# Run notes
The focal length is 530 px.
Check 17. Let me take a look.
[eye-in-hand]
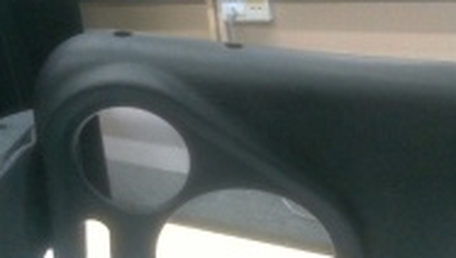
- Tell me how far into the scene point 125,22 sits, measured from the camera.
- 1.90 meters
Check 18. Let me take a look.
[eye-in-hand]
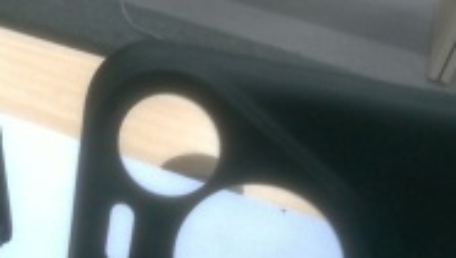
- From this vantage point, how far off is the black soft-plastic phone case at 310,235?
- 0.26 meters
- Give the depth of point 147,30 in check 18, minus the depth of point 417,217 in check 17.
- 1.46 meters
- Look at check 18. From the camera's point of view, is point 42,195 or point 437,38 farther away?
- Point 437,38
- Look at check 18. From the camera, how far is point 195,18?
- 1.64 meters
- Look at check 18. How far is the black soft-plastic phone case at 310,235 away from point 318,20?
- 1.53 meters
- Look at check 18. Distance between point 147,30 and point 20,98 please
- 1.25 meters
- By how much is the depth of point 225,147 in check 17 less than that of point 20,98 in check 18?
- 0.25 meters
